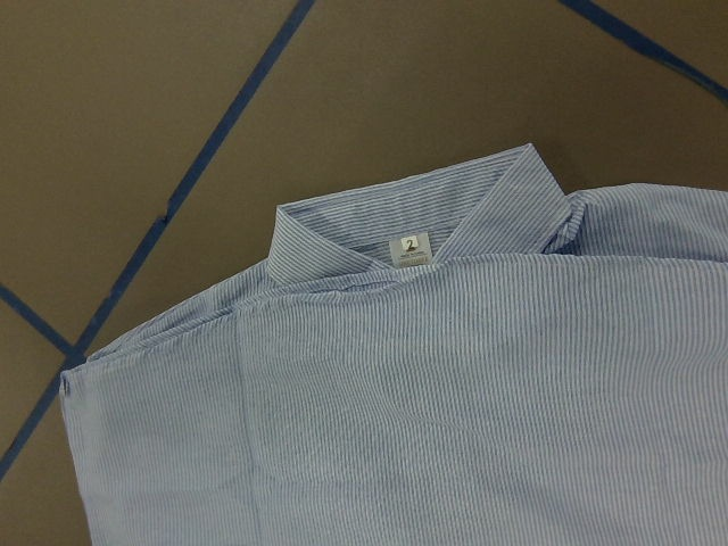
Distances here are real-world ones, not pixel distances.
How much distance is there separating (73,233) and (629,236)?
0.365 meters

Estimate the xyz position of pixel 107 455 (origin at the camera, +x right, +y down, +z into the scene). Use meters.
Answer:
(-0.185, 0.133, 0.378)

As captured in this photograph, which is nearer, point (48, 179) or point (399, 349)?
point (399, 349)

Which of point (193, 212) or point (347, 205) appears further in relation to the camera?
point (193, 212)

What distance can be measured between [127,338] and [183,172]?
122 mm

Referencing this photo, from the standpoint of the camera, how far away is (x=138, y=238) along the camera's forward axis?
0.367 m

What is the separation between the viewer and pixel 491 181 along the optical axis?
0.296m

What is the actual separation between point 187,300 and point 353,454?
0.486 ft

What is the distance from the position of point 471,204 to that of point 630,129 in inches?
3.99

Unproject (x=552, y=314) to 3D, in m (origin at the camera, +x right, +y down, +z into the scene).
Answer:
(0.098, 0.023, 0.277)

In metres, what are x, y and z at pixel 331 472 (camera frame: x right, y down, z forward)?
(-0.021, 0.122, 0.319)

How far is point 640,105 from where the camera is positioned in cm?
30.1

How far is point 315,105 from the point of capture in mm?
342

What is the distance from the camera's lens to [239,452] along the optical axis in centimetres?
34.0

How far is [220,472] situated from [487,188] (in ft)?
0.814

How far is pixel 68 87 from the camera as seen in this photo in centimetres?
38.1

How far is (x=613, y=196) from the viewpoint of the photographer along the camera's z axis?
0.922 ft

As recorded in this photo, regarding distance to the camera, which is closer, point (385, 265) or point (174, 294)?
point (385, 265)

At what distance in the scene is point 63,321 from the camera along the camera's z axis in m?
0.383

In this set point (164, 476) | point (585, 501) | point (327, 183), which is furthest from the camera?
point (164, 476)

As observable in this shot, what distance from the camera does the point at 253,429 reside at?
335mm

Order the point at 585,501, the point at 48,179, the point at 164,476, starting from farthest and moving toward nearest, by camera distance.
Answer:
the point at 48,179 > the point at 164,476 > the point at 585,501

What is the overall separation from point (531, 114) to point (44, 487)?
0.435 metres
